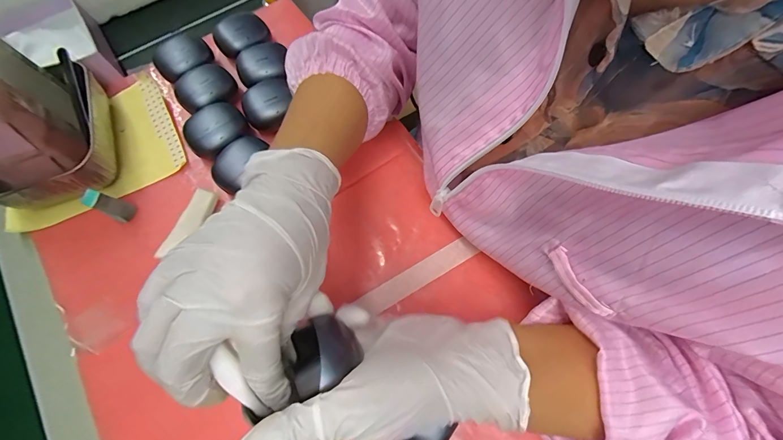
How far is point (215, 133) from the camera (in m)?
0.315
